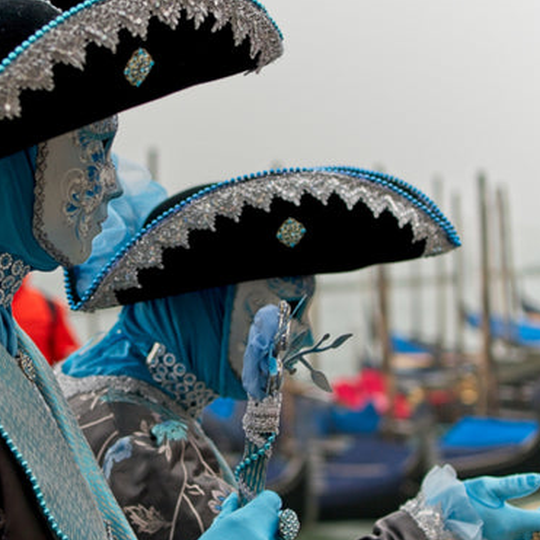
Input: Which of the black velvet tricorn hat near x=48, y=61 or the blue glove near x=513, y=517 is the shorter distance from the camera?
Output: the black velvet tricorn hat
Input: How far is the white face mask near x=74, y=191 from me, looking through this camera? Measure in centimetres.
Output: around 139 centimeters
